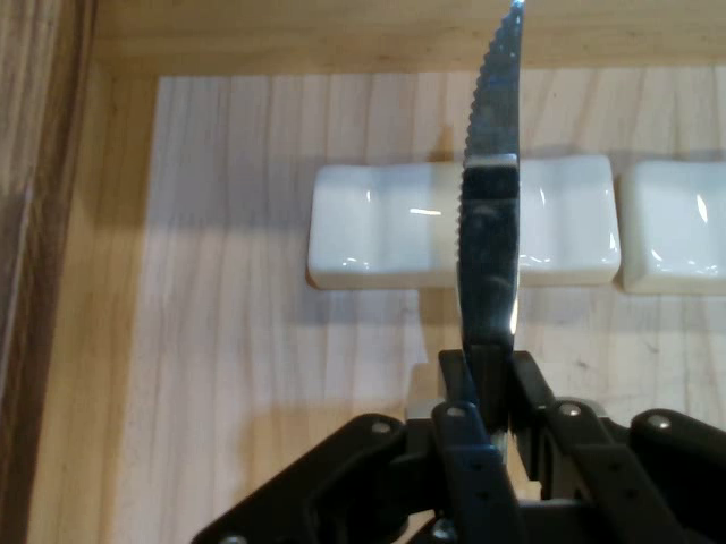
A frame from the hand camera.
pixel (390,291) range from camera = 24.9 cm
pixel (79,487) z-depth = 24.9 cm
camera-nearest of pixel (17,405) and pixel (218,407) = pixel (17,405)
depth of pixel (418,75) = 26.7 cm
